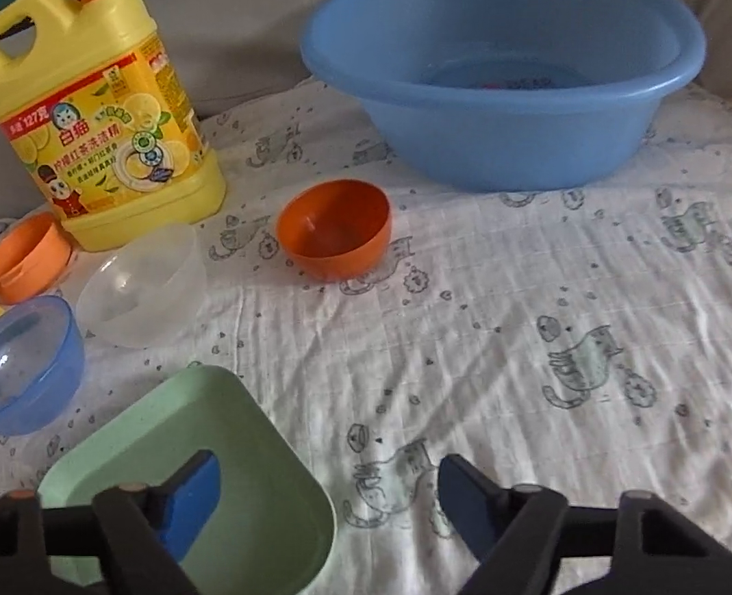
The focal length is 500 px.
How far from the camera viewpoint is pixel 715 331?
8.18 inches

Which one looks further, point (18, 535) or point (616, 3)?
point (616, 3)

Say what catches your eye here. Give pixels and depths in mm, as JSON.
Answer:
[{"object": "detergent jug", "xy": [103, 114], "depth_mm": 305}]

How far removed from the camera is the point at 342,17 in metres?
0.34

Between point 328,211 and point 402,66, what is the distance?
0.18 metres

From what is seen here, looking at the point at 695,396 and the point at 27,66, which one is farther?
the point at 27,66

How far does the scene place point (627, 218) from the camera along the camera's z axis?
0.27 m

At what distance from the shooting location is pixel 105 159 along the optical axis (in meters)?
0.33

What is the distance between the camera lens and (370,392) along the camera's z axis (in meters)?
0.24

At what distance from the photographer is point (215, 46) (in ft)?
1.40

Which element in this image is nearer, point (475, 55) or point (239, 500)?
point (239, 500)

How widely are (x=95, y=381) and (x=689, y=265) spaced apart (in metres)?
0.36

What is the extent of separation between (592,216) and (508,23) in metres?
0.21

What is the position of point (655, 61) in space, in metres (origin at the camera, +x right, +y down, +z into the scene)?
(0.197, -0.162, 0.277)

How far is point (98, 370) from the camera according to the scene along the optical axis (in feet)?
0.95

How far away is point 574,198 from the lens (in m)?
0.29

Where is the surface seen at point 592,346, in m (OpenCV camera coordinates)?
(0.107, 0.021, 0.222)

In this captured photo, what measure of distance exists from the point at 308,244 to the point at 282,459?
13.3cm
